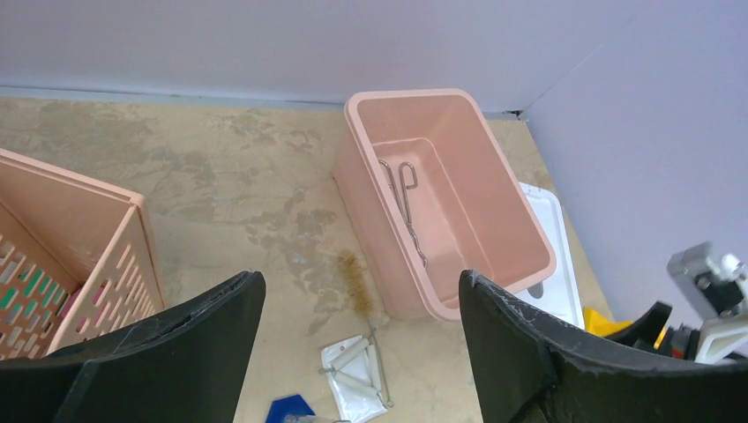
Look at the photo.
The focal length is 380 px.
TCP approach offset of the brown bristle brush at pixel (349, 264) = 22.2 centimeters
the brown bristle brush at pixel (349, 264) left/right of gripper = left
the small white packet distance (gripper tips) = 36.7 centimeters
